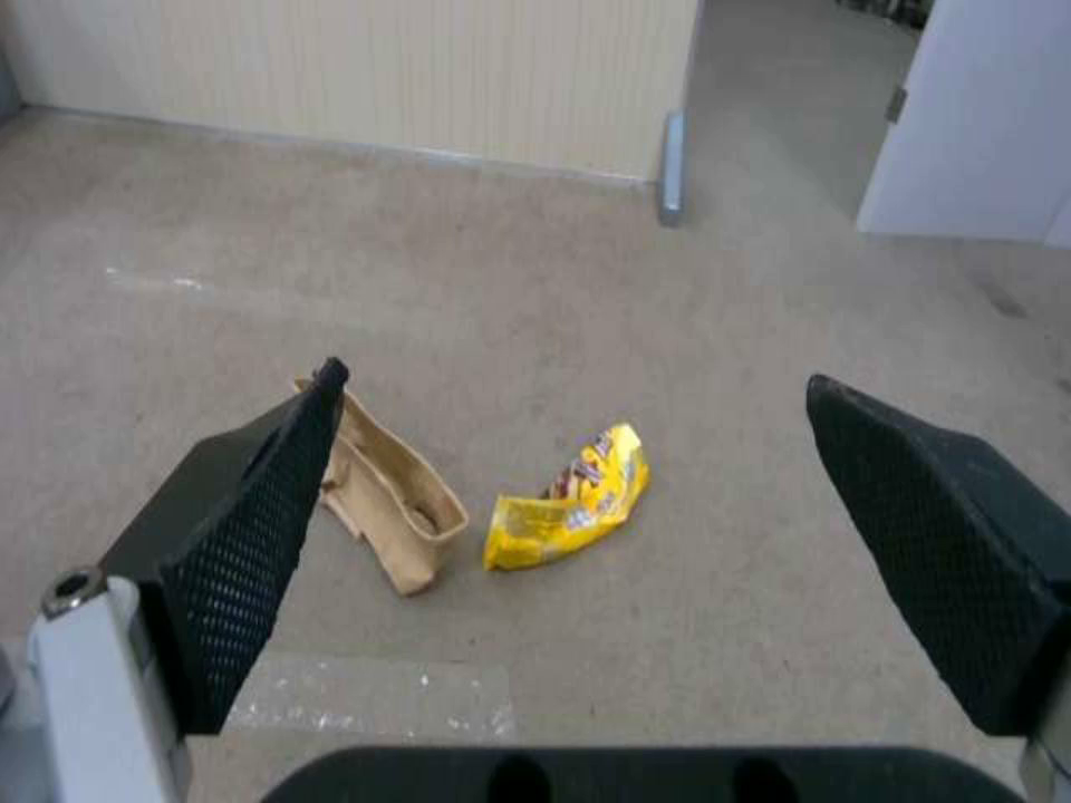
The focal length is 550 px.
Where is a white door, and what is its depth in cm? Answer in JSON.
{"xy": [982, 113], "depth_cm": 97.3}
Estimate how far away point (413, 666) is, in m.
0.441
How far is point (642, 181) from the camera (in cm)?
108.8
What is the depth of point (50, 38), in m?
0.973
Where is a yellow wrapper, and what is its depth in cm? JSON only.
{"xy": [575, 500], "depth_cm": 53.0}
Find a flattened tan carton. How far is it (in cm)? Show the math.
Position in the image: (386, 492)
Opposite edges: (343, 525), (423, 458)
Apparent size = √((423 - 343)² + (525 - 458)²) = 104 px
True size ≈ 9.8 cm
Depth = focal length · true size / apparent size = 550 · 9.8 / 104 = 51.8 cm
